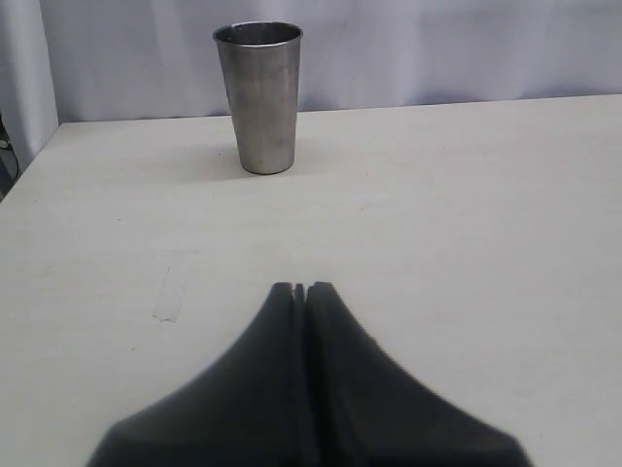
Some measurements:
The distance between the lens and point (177, 31) is 60 cm.
The estimated depth of point (381, 25) from the camera is 62 cm.
Point (448, 374) sits 31 cm from the camera.
